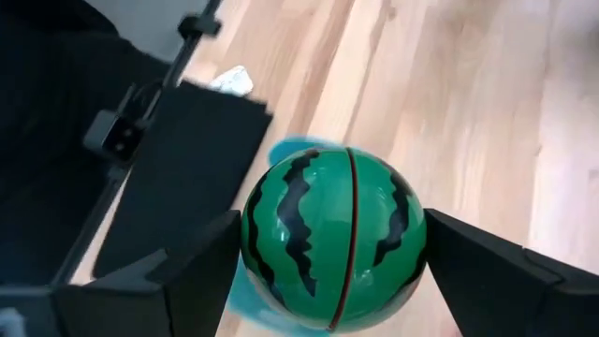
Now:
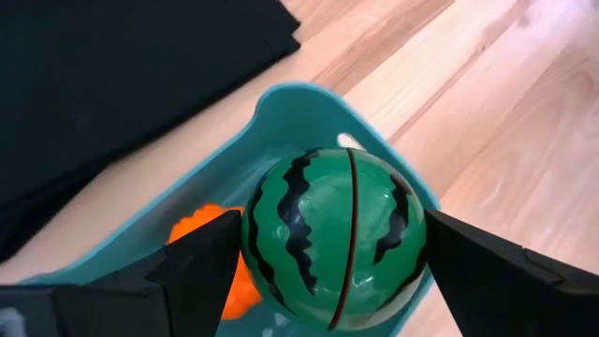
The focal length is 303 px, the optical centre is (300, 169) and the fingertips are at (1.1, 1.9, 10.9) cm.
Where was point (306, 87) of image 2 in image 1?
[284, 144]
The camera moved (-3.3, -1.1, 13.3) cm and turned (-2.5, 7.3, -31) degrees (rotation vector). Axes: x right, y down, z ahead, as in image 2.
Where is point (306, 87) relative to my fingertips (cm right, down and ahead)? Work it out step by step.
In image 1: (284, 144)
Lens distortion: small
With the camera's turn undone = (284, 144) rotated by (2.5, -7.3, 31) degrees = (266, 116)
Parallax in x = 266 - 306 = -40 px
Pixels from centre = 266 - 300 = -34 px
Depth = (focal length * move right - pixels from centre * move ahead) / parallax = (303 * (-3.3) - (-34) * 13.3) / (-40) = (-999.9 - (-452.2)) / (-40) = -547.7 / (-40) = 13.7 cm
Right of the camera = (x - centre x) * depth / focal length = (306 - 300) * 13.7 / 303 = 0.3 cm
Down from the camera = (y - centre y) * depth / focal length = (87 - 169) * 13.7 / 303 = -3.7 cm
Offset = (right, down, depth) - fingertips = (0.3, -3.7, 13.7) - (1.1, 1.9, 10.9) = (-0.8, -5.6, 2.8) cm
Would closing now pinch that exact spot? no
